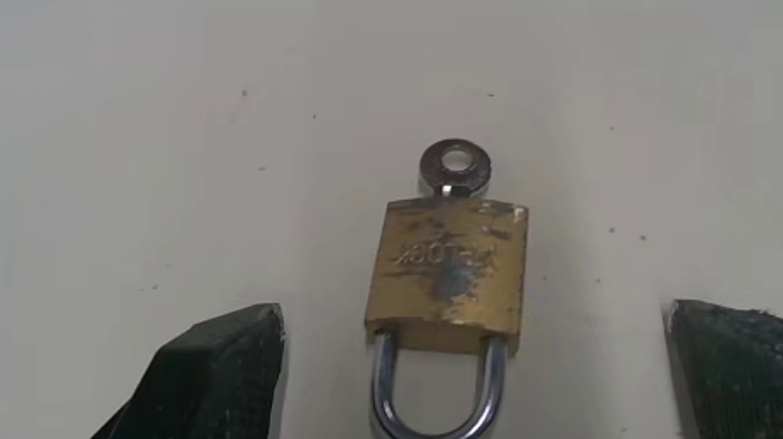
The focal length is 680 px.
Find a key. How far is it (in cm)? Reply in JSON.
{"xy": [455, 167], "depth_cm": 11.8}
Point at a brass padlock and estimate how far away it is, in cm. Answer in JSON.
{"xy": [444, 279], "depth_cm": 10.0}
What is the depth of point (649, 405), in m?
0.10
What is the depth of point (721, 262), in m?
0.11
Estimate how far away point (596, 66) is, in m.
0.13
